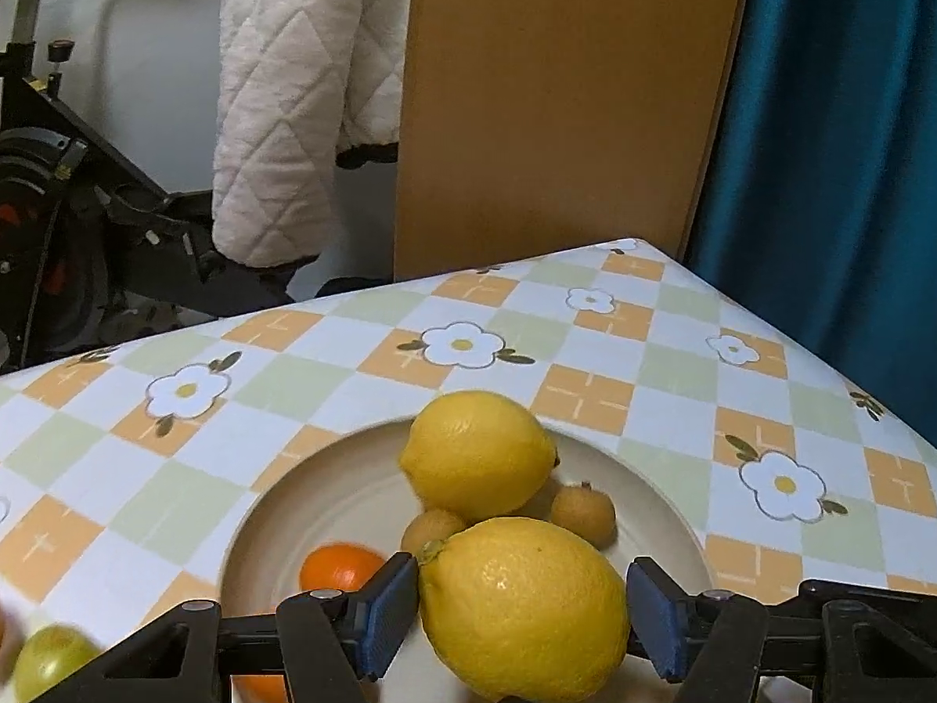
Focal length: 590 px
With respect to the picture, does the wooden board at [571, 33] head down or up to reach the big lemon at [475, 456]? down
Is the width of the big lemon smaller than 30mm? nope
To put the wooden board at [571, 33] where the plate at [348, 492] is, should it go right or left in the photo? left
If the orange at [336, 566] were picked up and set down at the wooden board at [571, 33], which way would it have moved across the image: left or right? right
If the big lemon stays put, does the wooden board at [571, 33] need a nudge closer to the camera or farther from the camera to meet it? closer
which direction in depth does the wooden board at [571, 33] travel to get to the orange at [336, 566]: farther from the camera or closer to it? closer
Vertically in the frame, which direction is the big lemon from the orange at [336, 566]: down or up? up
Against the plate at [348, 492], is the wooden board at [571, 33] down or up in the picture? up
